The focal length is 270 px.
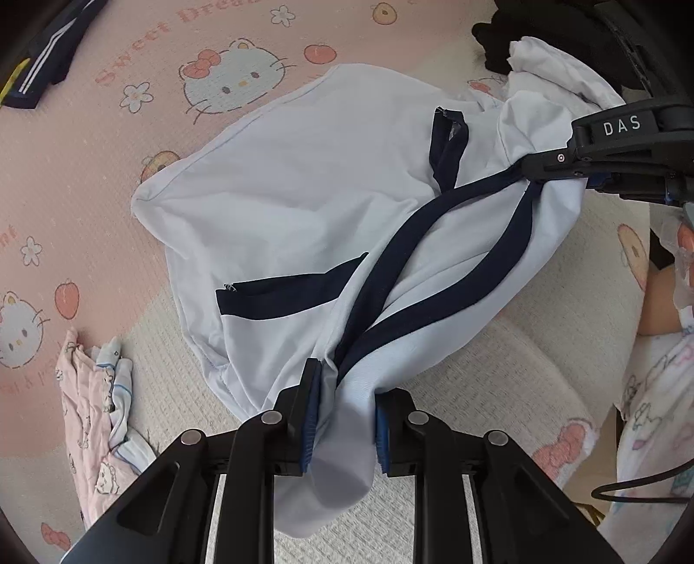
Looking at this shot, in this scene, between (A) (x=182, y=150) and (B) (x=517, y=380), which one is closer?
(B) (x=517, y=380)

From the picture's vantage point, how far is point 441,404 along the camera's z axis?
0.518 feet

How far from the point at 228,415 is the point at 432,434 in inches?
6.03

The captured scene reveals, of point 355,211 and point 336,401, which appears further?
point 355,211

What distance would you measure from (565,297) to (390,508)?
20.5 cm

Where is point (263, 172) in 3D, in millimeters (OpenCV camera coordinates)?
(-78, -118, 231)

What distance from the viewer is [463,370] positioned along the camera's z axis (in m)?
0.163

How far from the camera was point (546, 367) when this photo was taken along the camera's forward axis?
0.147 m

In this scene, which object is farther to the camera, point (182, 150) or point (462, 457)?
point (182, 150)

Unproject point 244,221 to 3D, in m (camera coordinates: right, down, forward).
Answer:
(-0.085, -0.062, 0.211)

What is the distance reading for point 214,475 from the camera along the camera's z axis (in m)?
0.065

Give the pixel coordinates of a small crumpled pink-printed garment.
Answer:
[100, 412]

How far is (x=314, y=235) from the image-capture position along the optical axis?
196mm

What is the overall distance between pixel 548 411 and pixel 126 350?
0.384 metres

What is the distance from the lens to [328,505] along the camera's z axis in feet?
0.311

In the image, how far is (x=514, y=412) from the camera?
5.59 inches

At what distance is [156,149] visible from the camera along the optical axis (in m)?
0.304

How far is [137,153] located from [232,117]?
0.577 ft
